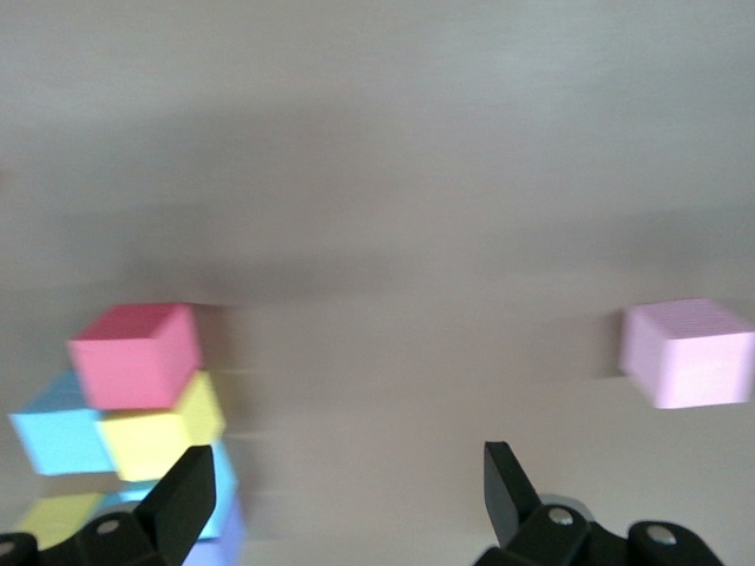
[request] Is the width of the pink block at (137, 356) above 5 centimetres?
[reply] Yes.
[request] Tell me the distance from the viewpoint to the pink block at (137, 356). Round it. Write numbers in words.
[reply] Thirty-one centimetres.
